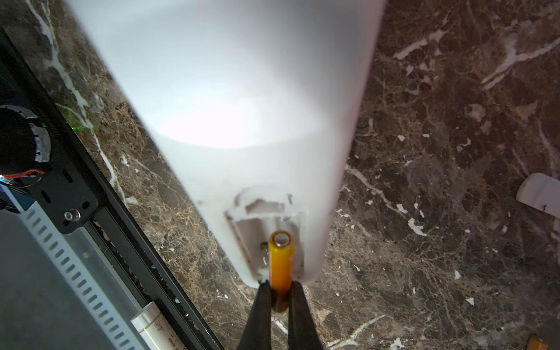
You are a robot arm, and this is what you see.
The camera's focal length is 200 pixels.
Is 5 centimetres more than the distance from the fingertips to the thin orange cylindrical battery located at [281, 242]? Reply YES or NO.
YES

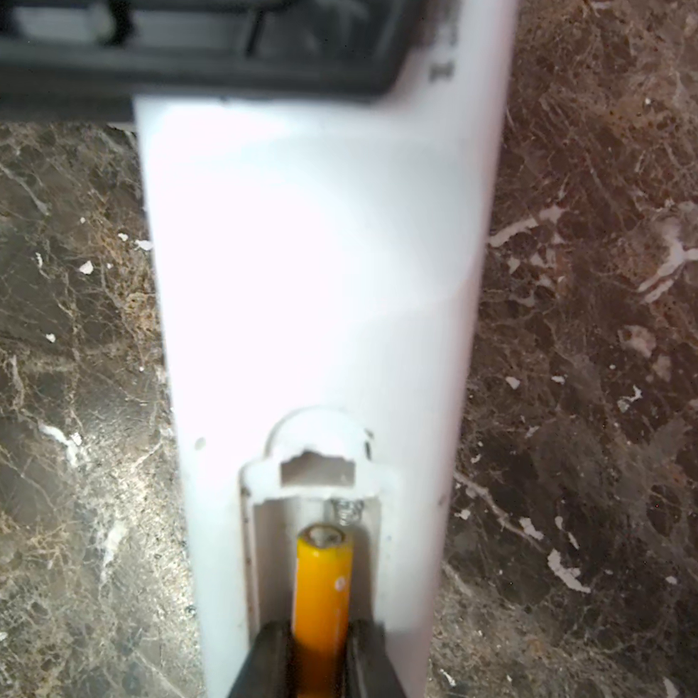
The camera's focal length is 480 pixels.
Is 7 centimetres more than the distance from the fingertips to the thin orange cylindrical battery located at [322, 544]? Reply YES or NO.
YES

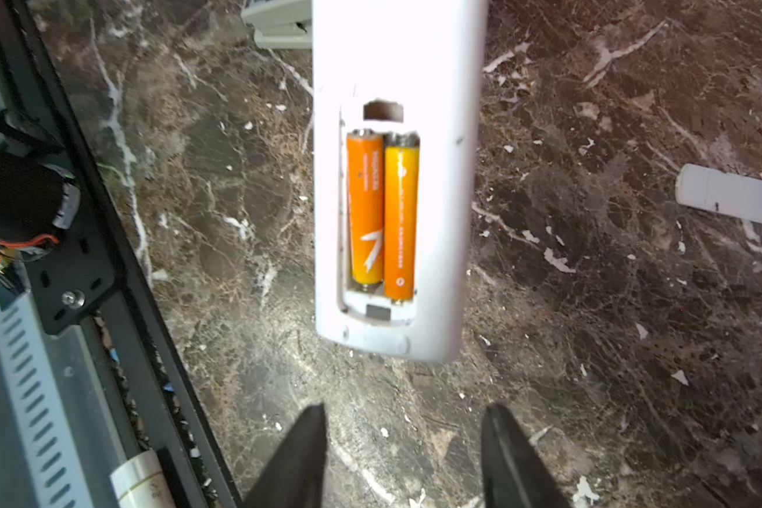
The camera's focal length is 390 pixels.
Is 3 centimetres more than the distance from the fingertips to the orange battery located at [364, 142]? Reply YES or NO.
NO

